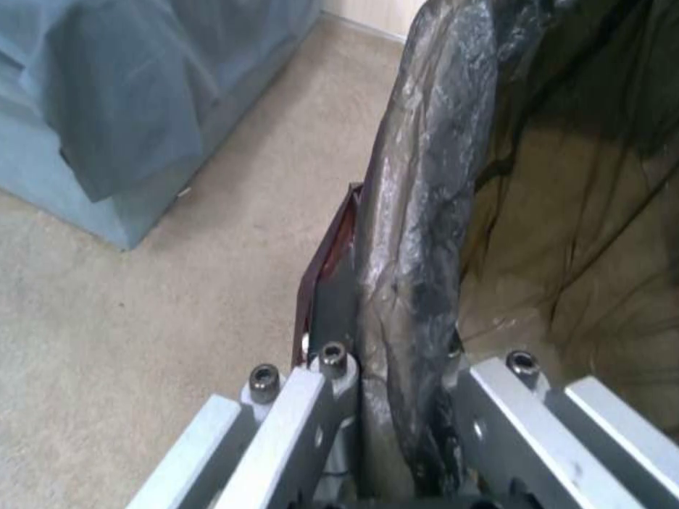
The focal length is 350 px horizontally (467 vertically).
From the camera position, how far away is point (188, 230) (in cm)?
54.8

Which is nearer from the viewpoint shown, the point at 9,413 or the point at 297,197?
the point at 9,413

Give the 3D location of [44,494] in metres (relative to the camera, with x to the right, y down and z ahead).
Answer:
(-0.302, 0.184, 0.355)

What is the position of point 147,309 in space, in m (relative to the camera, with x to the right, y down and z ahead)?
(-0.259, 0.056, 0.473)

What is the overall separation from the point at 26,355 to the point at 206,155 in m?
0.335

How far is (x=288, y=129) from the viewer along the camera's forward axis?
0.713 meters

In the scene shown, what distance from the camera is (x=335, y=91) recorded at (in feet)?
2.661

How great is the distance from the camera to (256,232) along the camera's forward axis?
56.5cm

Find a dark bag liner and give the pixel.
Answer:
[419, 211]

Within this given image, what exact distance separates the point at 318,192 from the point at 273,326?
21.9cm

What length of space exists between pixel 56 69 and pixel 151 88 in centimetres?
7.8

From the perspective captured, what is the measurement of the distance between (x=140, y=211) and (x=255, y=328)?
21.1cm

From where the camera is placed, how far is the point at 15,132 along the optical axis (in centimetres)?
41.3

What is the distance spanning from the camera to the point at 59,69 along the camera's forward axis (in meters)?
0.288

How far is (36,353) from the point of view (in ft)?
1.378

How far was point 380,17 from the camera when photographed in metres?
0.963

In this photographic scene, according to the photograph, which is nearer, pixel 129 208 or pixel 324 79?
pixel 129 208

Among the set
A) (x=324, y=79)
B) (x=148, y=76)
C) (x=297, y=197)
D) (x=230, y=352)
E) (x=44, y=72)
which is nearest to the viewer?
(x=44, y=72)
